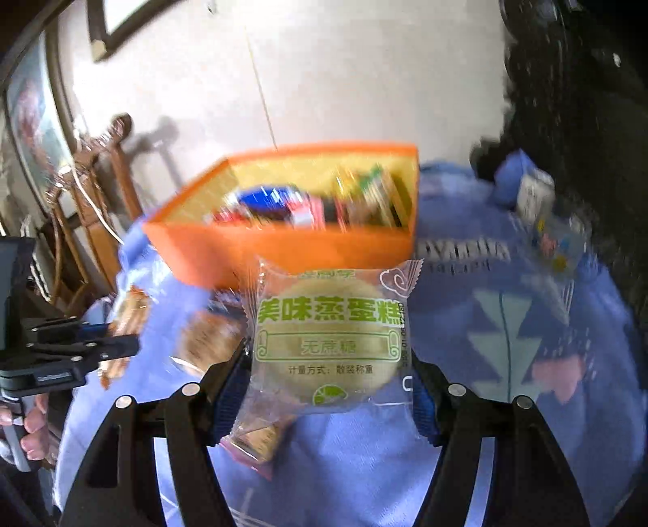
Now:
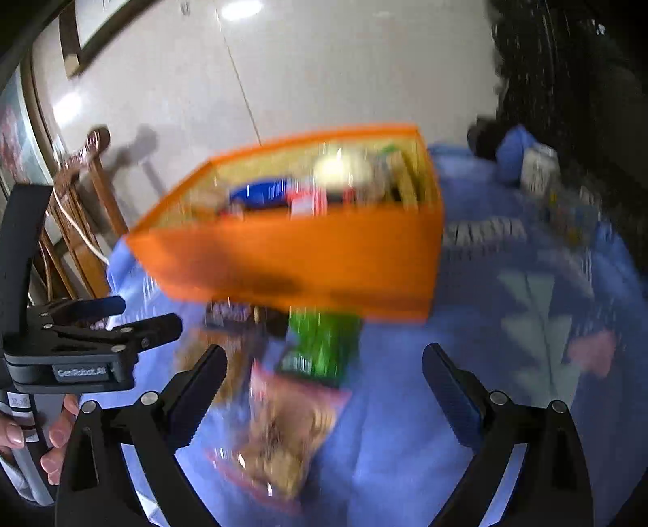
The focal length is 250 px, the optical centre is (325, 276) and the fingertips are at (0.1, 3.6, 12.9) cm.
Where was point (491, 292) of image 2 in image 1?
[464, 306]
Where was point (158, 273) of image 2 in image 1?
[169, 259]
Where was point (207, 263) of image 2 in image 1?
[214, 257]
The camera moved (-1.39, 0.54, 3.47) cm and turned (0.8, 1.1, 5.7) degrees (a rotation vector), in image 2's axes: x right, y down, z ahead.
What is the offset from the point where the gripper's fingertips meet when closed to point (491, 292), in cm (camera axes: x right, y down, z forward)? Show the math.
In image 1: (464, 306)
Lens distortion: too large to triangulate
Estimated depth ~ 20.0 cm
Right of the camera ~ 15.8 cm
Down from the camera ~ 1.6 cm
Offset = (right, down, depth) - fingertips = (15.8, 1.6, 20.0) - (0.1, 3.6, 12.9) = (15.7, -2.0, 7.1) cm
Between the fingers? no
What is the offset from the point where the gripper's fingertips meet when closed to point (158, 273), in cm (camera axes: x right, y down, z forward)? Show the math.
In image 1: (169, 259)
Lens distortion: too large to triangulate
Estimated depth ~ 25.4 cm
Right of the camera ~ -20.2 cm
Down from the camera ~ -0.3 cm
Offset = (right, down, depth) - fingertips = (-20.2, -0.3, 25.4) - (0.1, 3.6, 12.9) = (-20.3, -3.9, 12.5) cm
Between the fingers? no
